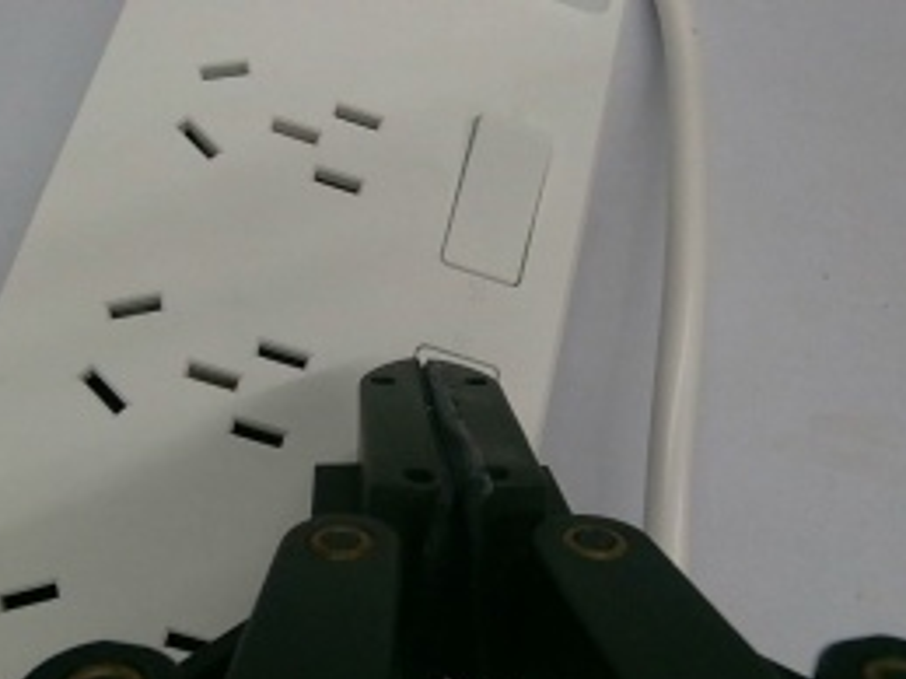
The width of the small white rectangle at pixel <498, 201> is 1.4 cm.
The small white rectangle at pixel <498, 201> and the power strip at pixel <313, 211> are 3.1 cm apart.
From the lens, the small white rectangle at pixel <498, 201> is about 12.8 cm away.
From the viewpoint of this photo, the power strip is 12.2 cm away.
